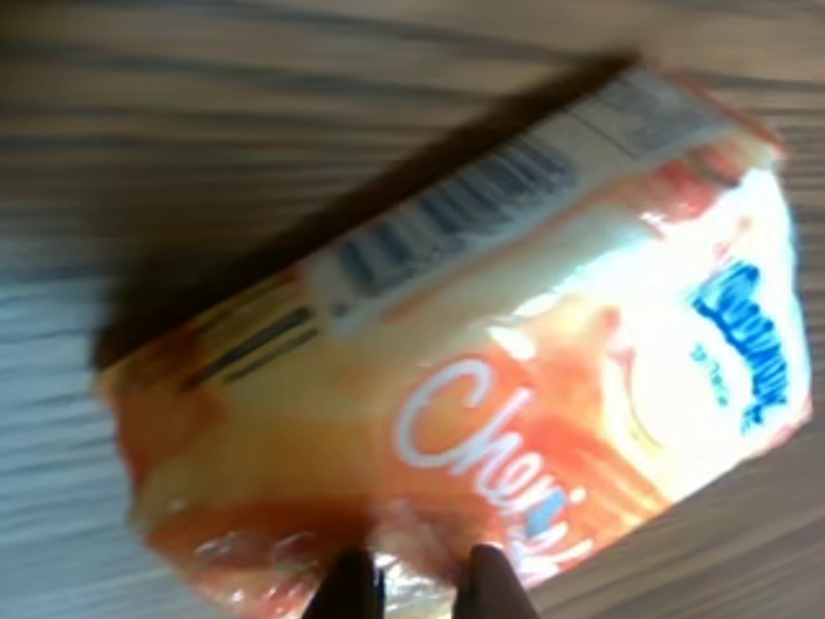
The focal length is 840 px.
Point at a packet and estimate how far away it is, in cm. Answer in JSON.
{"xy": [516, 362], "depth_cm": 8.3}
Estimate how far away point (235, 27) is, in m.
0.078
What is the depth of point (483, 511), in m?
0.090
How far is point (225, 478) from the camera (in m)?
0.081
